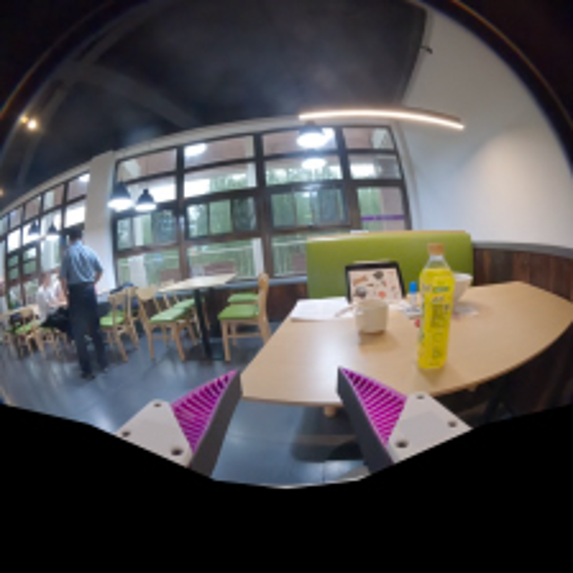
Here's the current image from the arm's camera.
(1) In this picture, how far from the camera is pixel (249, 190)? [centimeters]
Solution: 311.6
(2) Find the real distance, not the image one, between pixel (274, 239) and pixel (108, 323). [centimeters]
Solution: 254.8
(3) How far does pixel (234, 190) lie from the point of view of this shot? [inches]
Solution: 122.3
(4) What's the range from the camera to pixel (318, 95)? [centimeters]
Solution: 226.6
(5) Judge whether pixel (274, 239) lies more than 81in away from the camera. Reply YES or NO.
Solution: YES
